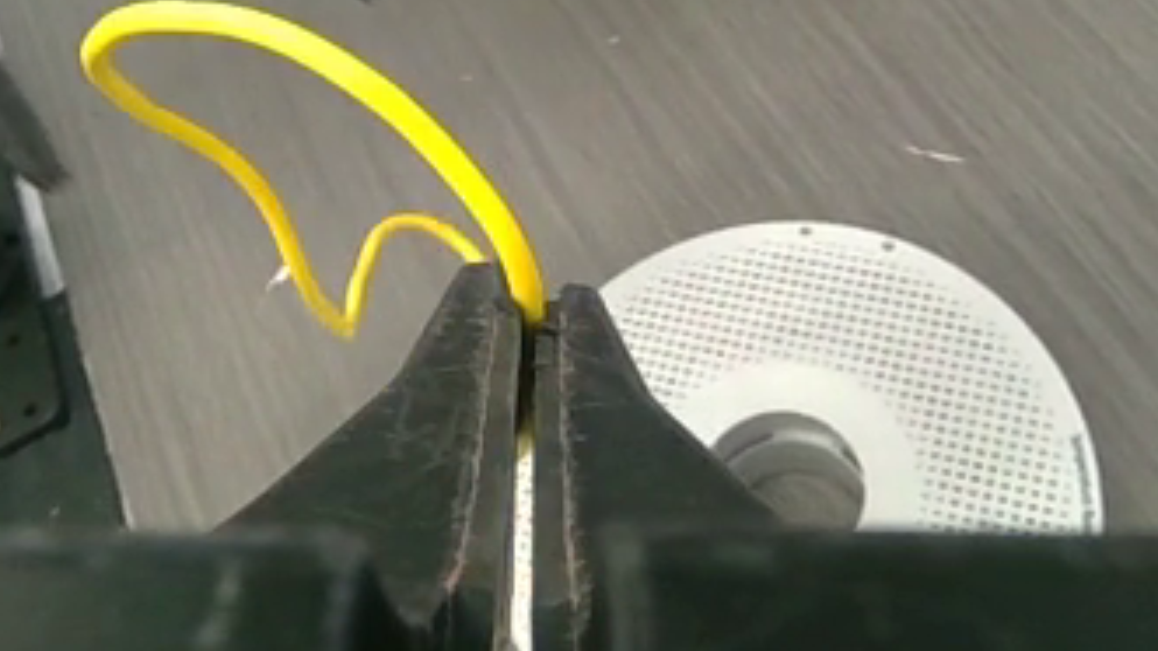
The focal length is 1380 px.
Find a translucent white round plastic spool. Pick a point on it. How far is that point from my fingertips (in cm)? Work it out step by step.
Where the fingertips would meet: pixel (528, 304), depth ≈ 14.9 cm
Translucent white round plastic spool: pixel (848, 330), depth ≈ 47.3 cm
Forward = object depth - fingertip depth = 47.3 - 14.9 = 32.4 cm
Right of the fingertips ≈ 10.4 cm
Down from the fingertips ≈ 4.8 cm
Straight-line distance = √(forward² + right² + down²) = √(32.4² + 10.4² + 4.8²) = 34.4 cm
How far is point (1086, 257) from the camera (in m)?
0.54
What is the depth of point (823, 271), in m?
0.49
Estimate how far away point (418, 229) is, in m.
0.62
